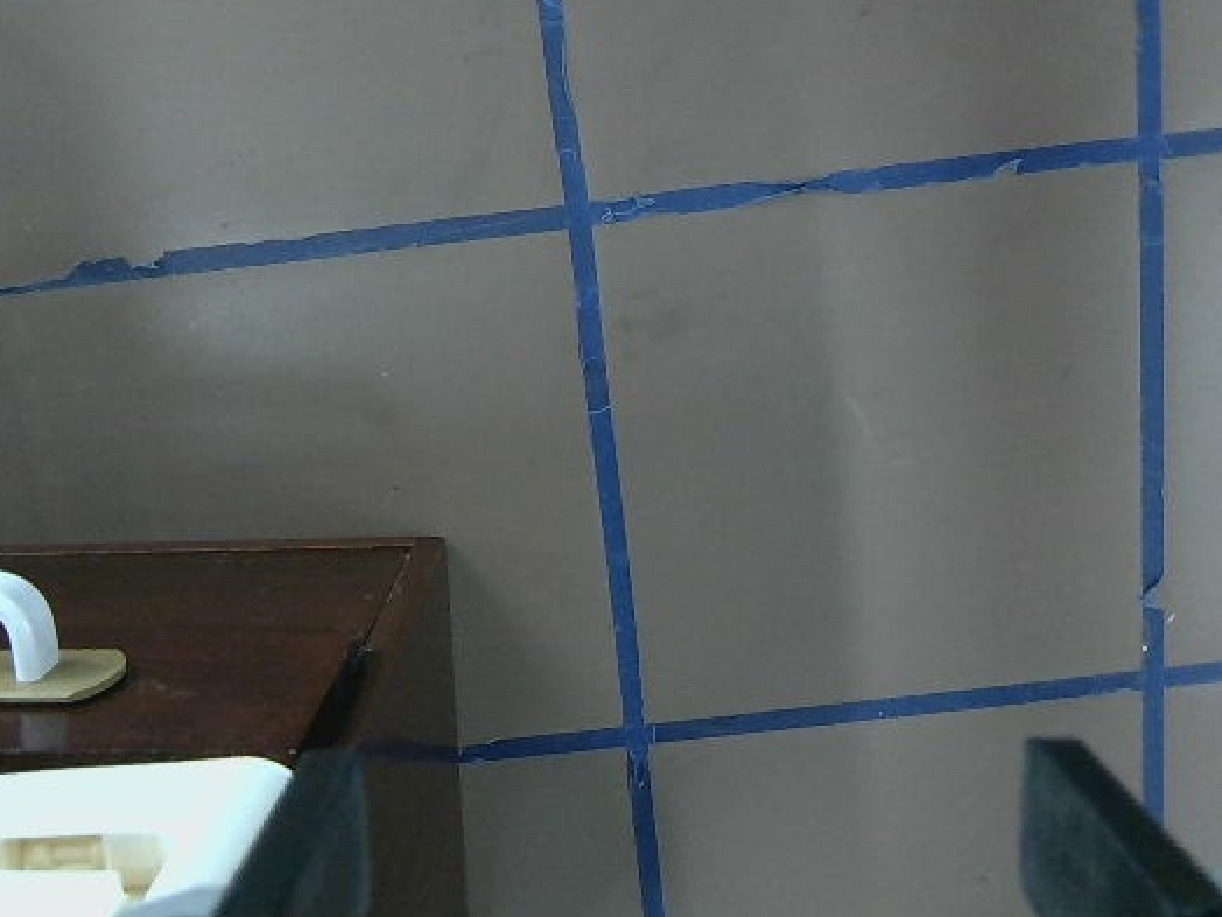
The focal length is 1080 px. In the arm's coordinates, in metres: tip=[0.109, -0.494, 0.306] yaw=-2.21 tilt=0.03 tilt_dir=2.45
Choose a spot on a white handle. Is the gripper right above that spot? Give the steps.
White handle: at (1, 593)
Spot straight below the gripper: (634, 411)
Error right in the image ≈ -0.185 m
Error up in the image ≈ -0.021 m
Image right, in the arm's axes = (cos(yaw), sin(yaw)) = (cos(-2.21), sin(-2.21)) = (-0.597, -0.803)
Image up, in the arm's axes = (-sin(yaw), cos(yaw)) = (0.803, -0.597)
Move = error right · image right + error up · image up = -0.185 · (-0.597, -0.803) + (-0.021) · (0.803, -0.597) = (0.094, 0.161) m
Target = tip + move = (0.109, -0.494) + (0.094, 0.161) = (0.203, -0.333) m
Distance to move = √(0.094² + 0.161²) = 0.186 m
Lined up (within 0.02 m)? 0.186 ≥ 0.02, so no
